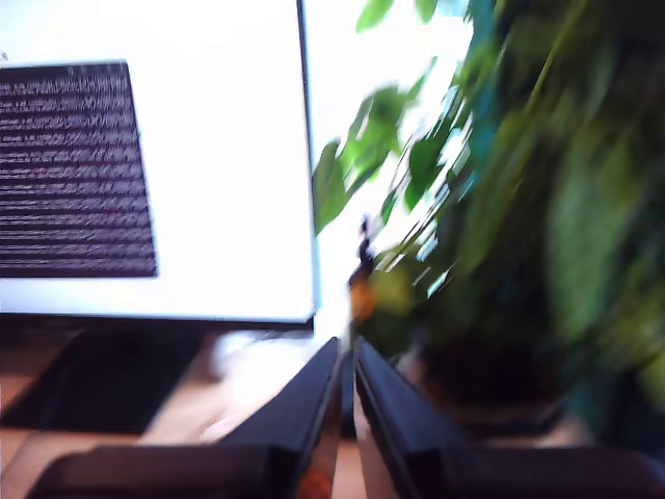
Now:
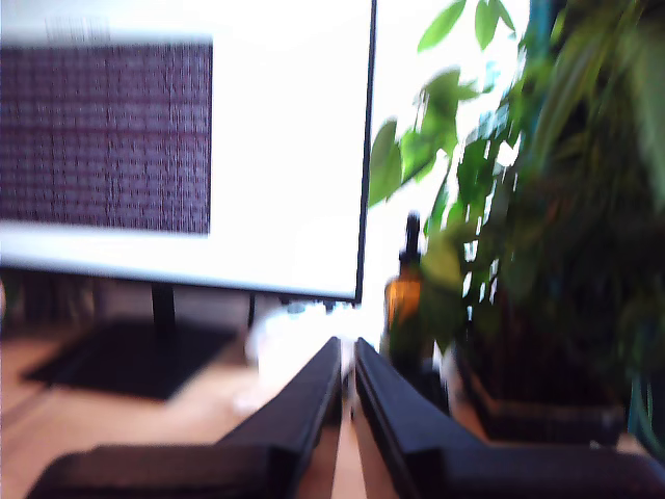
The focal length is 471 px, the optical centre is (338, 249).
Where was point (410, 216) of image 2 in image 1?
[362, 220]
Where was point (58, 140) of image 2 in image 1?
out of view
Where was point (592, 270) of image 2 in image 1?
[532, 284]
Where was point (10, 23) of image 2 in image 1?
out of view
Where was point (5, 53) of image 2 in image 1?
out of view
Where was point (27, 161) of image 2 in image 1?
out of view
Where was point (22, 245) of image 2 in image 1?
out of view
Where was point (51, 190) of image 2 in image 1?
out of view
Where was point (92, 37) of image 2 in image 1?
out of view
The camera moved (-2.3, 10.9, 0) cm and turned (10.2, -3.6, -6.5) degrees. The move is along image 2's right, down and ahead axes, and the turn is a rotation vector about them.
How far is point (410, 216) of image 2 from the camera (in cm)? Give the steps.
In image 1: (362, 220)
Lens distortion: small
Without the rotation = (362, 220) rotated by (-10.2, 3.6, 6.5) degrees = (390, 309)
Shift in y = 309 − 216 = 93 px
Pixels from centre = 309 − 249 = 60 px
Depth = (focal length × move down − pixels from centre × move ahead) / shift = (471 × 10.9 − 60 × 0) / 93 = (5133.9 − 0) / 93 = 5133.9 / 93 = 55.2 cm
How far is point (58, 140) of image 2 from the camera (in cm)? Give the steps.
In image 1: out of view, so can't triangulate
Depth by eye ≈ 49.7 cm
